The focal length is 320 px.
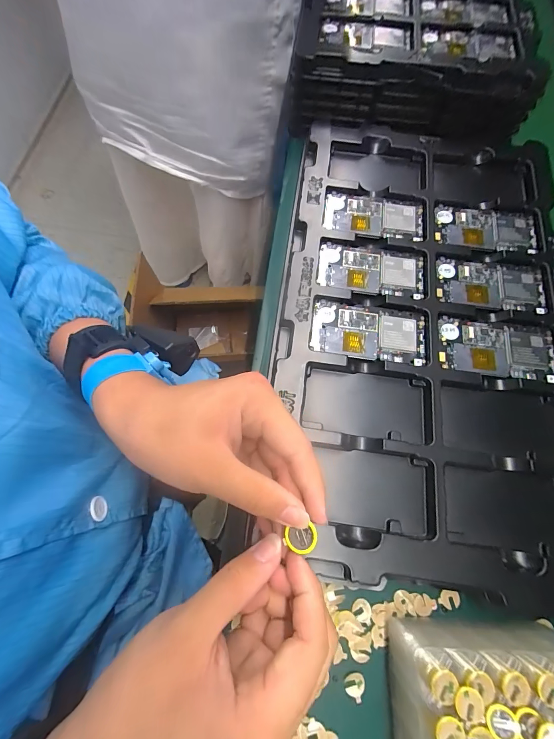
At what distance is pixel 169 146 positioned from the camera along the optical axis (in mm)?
595

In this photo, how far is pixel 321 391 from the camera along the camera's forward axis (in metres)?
0.359

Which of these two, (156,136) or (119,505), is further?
(156,136)

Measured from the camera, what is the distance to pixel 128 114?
1.882 ft

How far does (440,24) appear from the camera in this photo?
0.458 meters

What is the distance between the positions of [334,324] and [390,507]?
7.75 inches

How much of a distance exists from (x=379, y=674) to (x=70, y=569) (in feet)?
0.887

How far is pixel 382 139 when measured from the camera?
17.71 inches

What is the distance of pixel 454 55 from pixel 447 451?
518mm

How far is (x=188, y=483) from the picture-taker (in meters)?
0.184

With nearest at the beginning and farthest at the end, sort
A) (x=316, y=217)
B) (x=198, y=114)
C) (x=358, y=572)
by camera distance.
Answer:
(x=358, y=572), (x=316, y=217), (x=198, y=114)

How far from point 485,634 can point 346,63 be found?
0.645m

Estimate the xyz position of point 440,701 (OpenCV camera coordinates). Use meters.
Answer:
(0.115, 0.234, 0.224)

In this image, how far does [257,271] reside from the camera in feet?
3.738

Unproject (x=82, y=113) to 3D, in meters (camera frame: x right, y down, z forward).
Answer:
(-0.622, -0.819, 1.020)

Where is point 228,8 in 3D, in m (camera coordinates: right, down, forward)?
(-0.070, -0.513, 0.454)

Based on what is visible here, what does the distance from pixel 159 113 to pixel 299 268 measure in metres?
0.429

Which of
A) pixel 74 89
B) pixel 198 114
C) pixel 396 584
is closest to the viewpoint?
pixel 396 584

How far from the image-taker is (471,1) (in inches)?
18.86

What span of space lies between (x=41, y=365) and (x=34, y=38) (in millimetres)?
1140

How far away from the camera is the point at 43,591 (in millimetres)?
212

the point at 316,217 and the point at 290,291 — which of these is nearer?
the point at 290,291

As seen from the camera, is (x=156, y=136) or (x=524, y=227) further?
(x=156, y=136)
